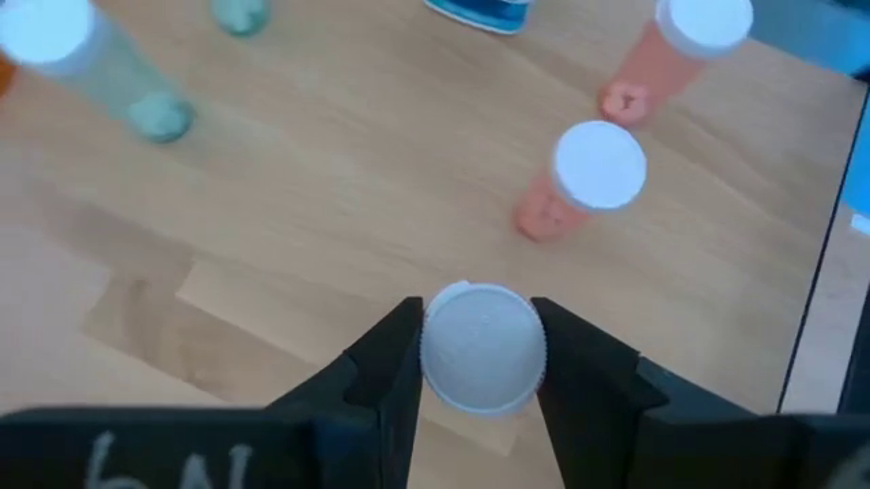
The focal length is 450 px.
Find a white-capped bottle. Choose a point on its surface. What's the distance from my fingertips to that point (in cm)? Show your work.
Where the fingertips would meet: at (478, 319), depth: about 10.9 cm
White-capped bottle: at (64, 41), depth: about 12.6 cm
Ahead = object depth - fingertip depth = 12.6 - 10.9 = 1.7 cm
Right of the fingertips: about -11.7 cm
Down from the fingertips: about -7.7 cm
Straight-line distance = sqrt(ahead^2 + right^2 + down^2) = sqrt(1.7^2 + (-11.7)^2 + (-7.7)^2) = 14.1 cm
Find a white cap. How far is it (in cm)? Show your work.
Position in the image: (704, 26)
Edges: (661, 29), (748, 29)
Size in the image = 748 - 661 = 87 px
Real size: about 2.6 cm
Distance = focal length * real size / size in the image = 450 * 2.6 / 87 = 13.4 cm
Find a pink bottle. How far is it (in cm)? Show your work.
Position in the image: (587, 184)
Edges: (546, 164), (615, 208)
Size in the image = sqrt((615 - 546)^2 + (208 - 164)^2) = 82 px
Real size: about 2.3 cm
Distance = focal length * real size / size in the image = 450 * 2.3 / 82 = 12.6 cm
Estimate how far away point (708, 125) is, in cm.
19.3
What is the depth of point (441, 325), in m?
0.095
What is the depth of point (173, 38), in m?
0.193
